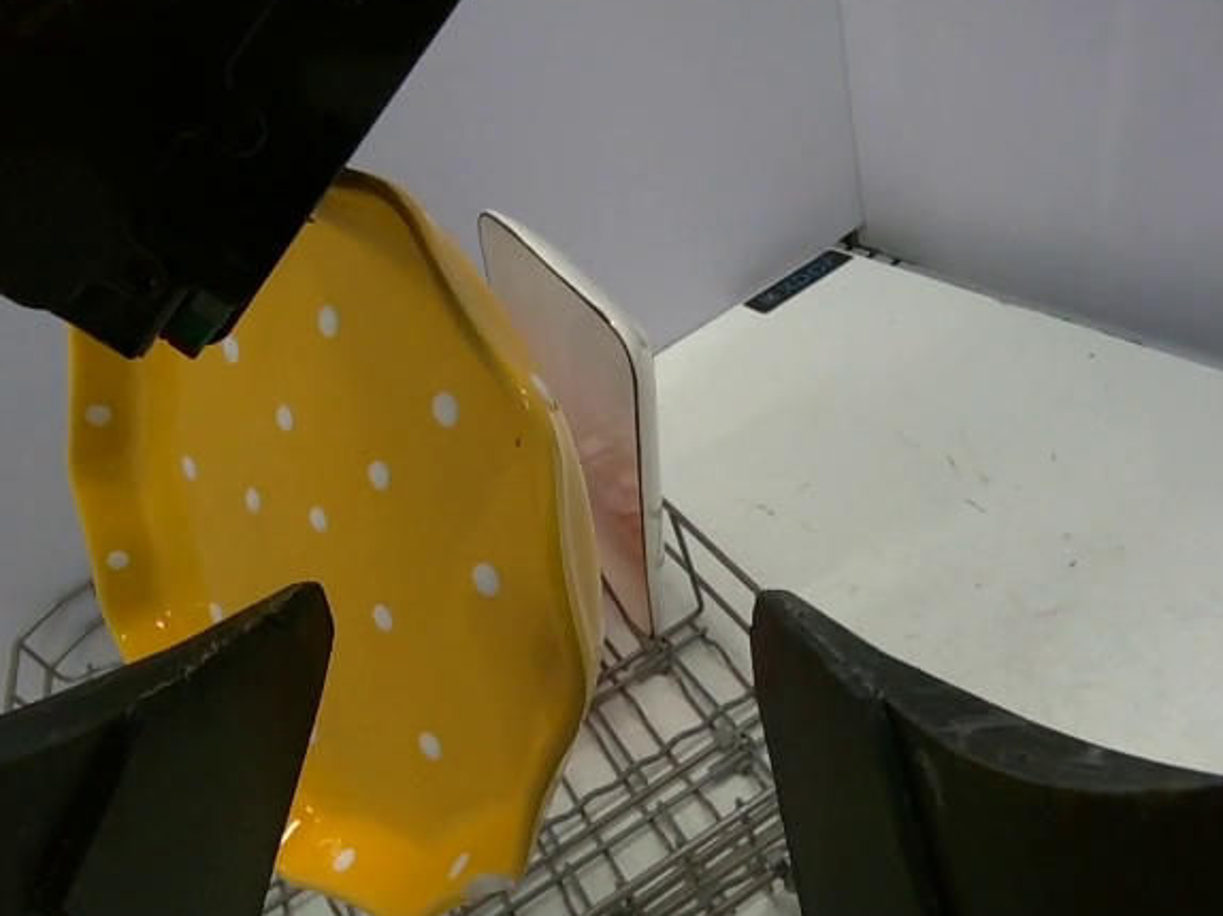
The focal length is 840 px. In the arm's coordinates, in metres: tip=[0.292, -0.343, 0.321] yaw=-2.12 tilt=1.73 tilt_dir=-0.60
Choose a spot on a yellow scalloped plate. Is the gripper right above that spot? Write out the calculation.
Yellow scalloped plate: pixel (369, 444)
Spot straight below the gripper: (533, 600)
Offset right in the picture ≈ -0.040 m
Offset up in the picture ≈ 0.053 m
Picture right, in the arm's axes = (cos(yaw), sin(yaw)) = (cos(-2.12), sin(-2.12)) = (-0.522, -0.853)
Picture up, in the arm's axes = (-sin(yaw), cos(yaw)) = (0.853, -0.522)
Move = offset right · picture right + offset up · picture up = -0.040 · (-0.522, -0.853) + 0.053 · (0.853, -0.522) = (0.066, 0.006) m
Target = tip + move = (0.292, -0.343) + (0.066, 0.006) = (0.358, -0.337) m
Distance to move = √(0.066² + 0.006²) = 0.066 m
Lined up (within 0.02 m)? 0.066 ≥ 0.02, so no
